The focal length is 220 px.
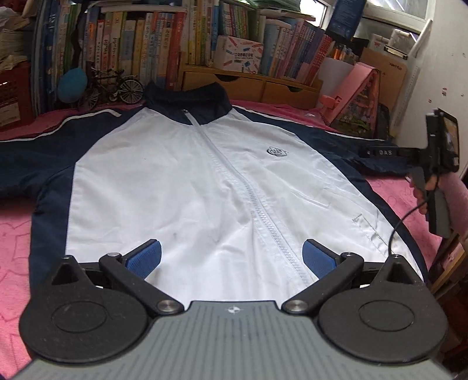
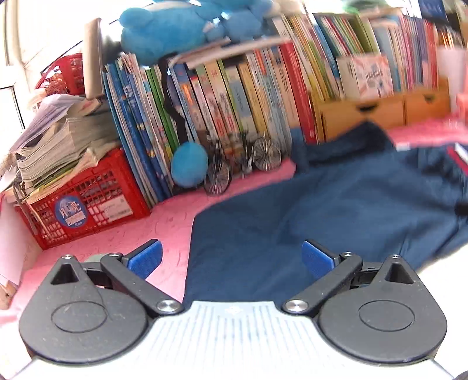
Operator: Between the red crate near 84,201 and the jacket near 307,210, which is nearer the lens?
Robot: the jacket
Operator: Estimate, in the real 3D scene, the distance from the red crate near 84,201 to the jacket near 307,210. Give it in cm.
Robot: ~40.4 cm
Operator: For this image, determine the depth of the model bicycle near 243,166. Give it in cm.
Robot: ~40.0 cm
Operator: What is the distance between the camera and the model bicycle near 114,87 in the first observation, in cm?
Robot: ~40.4 cm
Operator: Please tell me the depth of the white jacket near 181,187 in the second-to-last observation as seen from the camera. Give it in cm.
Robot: ~22.5 cm
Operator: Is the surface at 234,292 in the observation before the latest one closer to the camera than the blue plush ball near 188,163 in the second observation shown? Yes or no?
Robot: yes
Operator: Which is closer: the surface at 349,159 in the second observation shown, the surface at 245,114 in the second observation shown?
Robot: the surface at 349,159 in the second observation shown
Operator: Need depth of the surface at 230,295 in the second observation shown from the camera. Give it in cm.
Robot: ~17.0 cm
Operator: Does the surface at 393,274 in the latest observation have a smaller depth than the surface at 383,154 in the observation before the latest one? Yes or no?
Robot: yes
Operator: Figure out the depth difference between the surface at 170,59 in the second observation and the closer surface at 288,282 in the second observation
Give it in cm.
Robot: ~15.6 cm
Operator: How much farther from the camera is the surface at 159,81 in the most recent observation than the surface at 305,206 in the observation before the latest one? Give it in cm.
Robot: 8.7 cm
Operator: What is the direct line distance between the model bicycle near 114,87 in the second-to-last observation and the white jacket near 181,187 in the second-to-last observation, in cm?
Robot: ~36.2 cm
